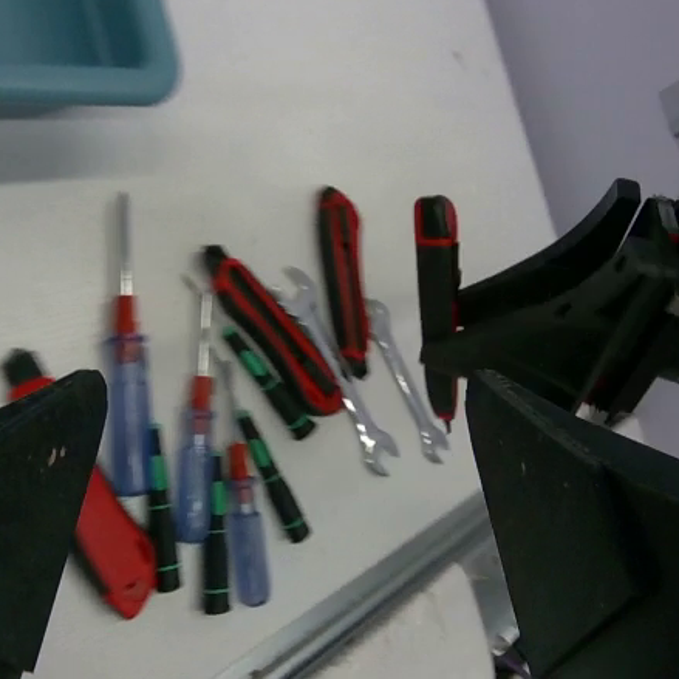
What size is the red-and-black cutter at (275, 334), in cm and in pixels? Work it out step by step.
Actual size: about 15.2 cm
Edges: (206, 248), (336, 410)
Apparent size = sqrt((336 - 206)^2 + (410 - 248)^2) = 208 px
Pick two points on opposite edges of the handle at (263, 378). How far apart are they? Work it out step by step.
Actual size: about 9.8 cm
Edges: (224, 329), (308, 435)
Apparent size = sqrt((308 - 224)^2 + (435 - 329)^2) = 135 px
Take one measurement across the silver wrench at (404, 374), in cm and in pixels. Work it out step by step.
Actual size: about 15.9 cm
Edges: (372, 300), (442, 462)
Apparent size = sqrt((442 - 372)^2 + (462 - 300)^2) = 176 px
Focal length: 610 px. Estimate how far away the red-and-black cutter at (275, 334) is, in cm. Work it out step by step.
Depth = focal length * actual size / apparent size = 610 * 15.2 / 208 = 44.6 cm
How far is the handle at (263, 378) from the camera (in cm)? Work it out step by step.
Depth = focal length * actual size / apparent size = 610 * 9.8 / 135 = 44.3 cm
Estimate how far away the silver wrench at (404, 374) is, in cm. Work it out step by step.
Depth = focal length * actual size / apparent size = 610 * 15.9 / 176 = 55.1 cm
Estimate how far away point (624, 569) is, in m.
0.076
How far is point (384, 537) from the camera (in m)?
0.483
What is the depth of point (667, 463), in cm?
8.6
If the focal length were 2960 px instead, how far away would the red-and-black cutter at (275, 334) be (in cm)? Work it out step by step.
Depth = focal length * actual size / apparent size = 2960 * 15.2 / 208 = 216.3 cm
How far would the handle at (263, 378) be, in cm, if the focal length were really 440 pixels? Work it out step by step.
Depth = focal length * actual size / apparent size = 440 * 9.8 / 135 = 31.9 cm
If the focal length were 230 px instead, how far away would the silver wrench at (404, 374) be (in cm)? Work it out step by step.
Depth = focal length * actual size / apparent size = 230 * 15.9 / 176 = 20.8 cm
